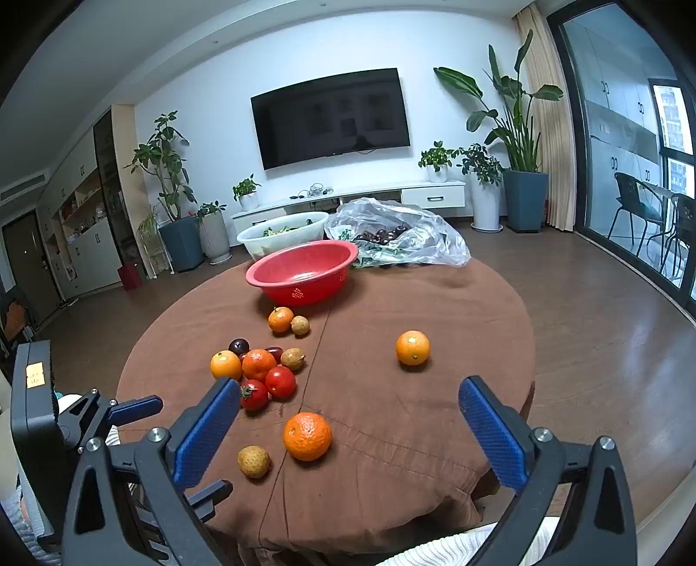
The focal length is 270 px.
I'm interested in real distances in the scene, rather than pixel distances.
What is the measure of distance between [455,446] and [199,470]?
0.612 feet

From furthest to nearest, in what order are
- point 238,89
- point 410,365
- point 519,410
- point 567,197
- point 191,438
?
point 238,89 > point 567,197 > point 410,365 > point 519,410 > point 191,438

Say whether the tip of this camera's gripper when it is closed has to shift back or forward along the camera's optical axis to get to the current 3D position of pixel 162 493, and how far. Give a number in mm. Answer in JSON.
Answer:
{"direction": "back", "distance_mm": 88}

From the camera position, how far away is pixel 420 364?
10.72 inches

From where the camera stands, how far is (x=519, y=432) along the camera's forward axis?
6.5cm

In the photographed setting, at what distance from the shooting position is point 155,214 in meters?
2.375

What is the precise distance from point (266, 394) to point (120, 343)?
2066 mm

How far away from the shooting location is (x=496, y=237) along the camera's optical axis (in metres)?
1.904

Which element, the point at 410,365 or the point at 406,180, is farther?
the point at 406,180

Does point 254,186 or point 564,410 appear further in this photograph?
point 254,186

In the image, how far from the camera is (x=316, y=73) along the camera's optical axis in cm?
175.6

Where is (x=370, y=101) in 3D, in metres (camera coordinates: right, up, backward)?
(0.191, 1.776, -1.863)

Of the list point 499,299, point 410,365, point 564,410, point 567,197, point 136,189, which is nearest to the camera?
point 410,365

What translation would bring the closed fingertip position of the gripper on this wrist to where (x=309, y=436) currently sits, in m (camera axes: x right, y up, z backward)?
(-0.031, -0.064, -0.052)

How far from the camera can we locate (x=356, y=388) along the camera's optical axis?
258mm

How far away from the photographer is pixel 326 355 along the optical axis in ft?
1.017

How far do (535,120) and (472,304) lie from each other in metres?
2.431

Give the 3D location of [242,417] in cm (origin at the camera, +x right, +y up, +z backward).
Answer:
(-10.8, -11.6, -23.8)

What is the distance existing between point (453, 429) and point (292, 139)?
102.14 inches

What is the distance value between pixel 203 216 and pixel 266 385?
2.577m

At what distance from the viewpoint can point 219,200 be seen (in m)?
2.436

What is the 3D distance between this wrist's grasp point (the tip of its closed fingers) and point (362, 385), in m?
0.139

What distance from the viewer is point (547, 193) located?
1666 mm

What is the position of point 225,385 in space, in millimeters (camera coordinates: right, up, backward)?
(-51, -34, -97)

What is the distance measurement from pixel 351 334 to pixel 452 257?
20.0 cm

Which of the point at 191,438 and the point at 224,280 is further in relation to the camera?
the point at 224,280

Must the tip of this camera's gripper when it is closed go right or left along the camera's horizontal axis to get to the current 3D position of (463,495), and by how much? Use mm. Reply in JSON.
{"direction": "right", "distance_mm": 83}
